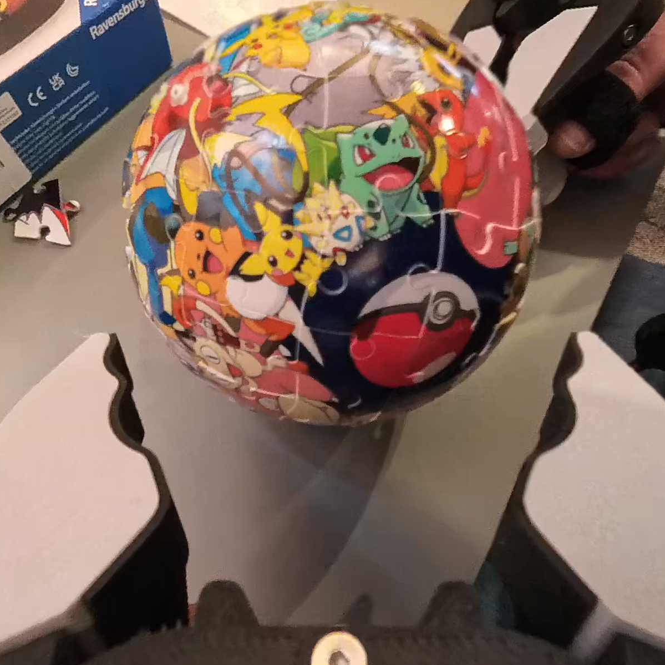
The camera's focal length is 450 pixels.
* **less depth (pixel x=272, y=177 vs pixel x=468, y=648):** pixel x=468, y=648
* **pixel x=650, y=74 vs pixel x=169, y=648 nearer camera:** pixel x=169, y=648
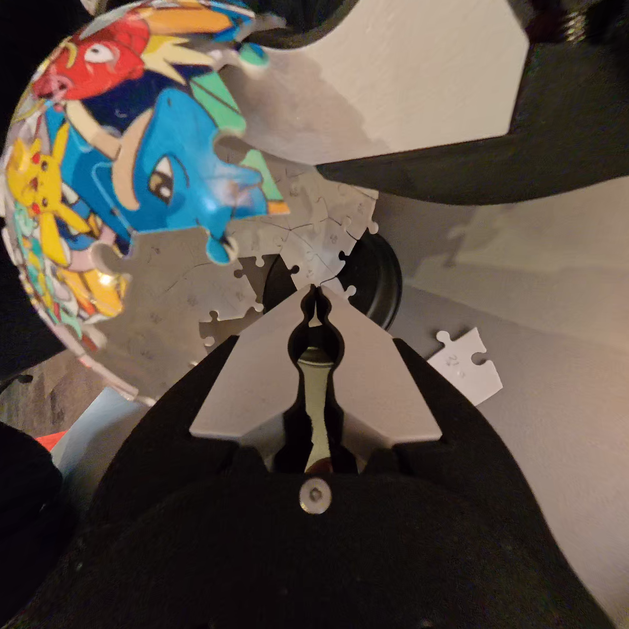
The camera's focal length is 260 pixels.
* **less depth (pixel x=22, y=91 vs pixel x=370, y=575):** pixel x=370, y=575
* **pixel x=542, y=230 vs pixel x=423, y=205 nearer camera:** pixel x=542, y=230
